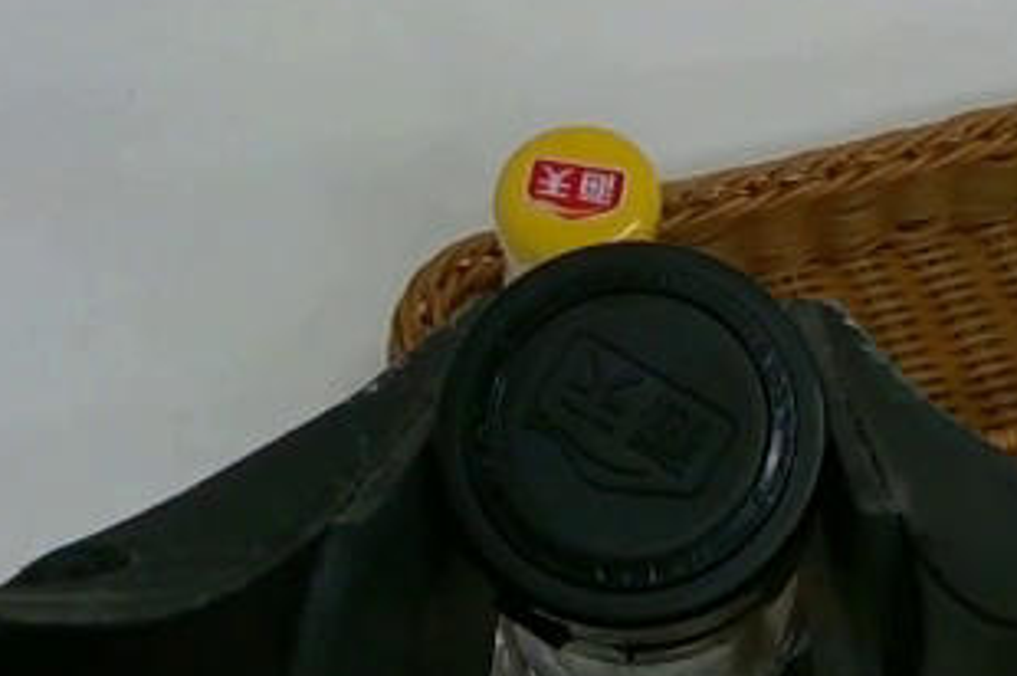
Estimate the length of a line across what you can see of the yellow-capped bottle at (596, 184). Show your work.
Real span ≈ 3.2 cm
Edges: (497, 213), (651, 169)
Span in pixels = √((651 − 497)² + (213 − 169)²) = 160 px
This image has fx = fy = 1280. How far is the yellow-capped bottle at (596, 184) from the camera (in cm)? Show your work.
Distance from the camera = focal length × real span / span in pixels = 1280 × 3.2 / 160 = 25.6 cm
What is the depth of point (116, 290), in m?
0.461
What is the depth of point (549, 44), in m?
0.508
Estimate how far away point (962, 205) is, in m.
0.438
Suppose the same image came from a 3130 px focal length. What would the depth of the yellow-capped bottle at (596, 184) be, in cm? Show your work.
Distance from the camera = focal length × real span / span in pixels = 3130 × 3.2 / 160 = 62.6 cm
